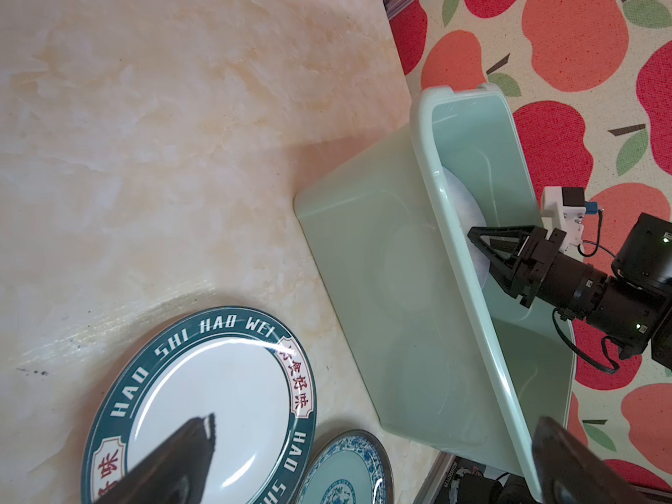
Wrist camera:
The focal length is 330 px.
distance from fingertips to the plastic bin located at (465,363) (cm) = 21.8
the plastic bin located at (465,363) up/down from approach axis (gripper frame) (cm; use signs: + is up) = -13.2
